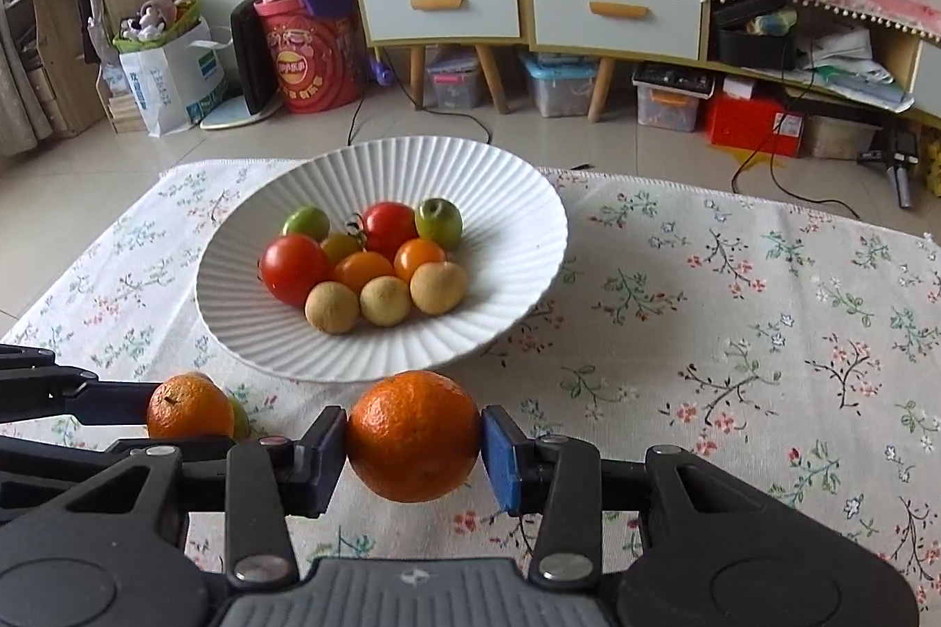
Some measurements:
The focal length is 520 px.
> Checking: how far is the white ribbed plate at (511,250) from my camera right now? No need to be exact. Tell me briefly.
Depth: 27 cm.
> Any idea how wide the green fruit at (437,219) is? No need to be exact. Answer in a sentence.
That'd be about 3 cm.
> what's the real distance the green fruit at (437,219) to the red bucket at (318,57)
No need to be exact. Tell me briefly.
About 115 cm apart.
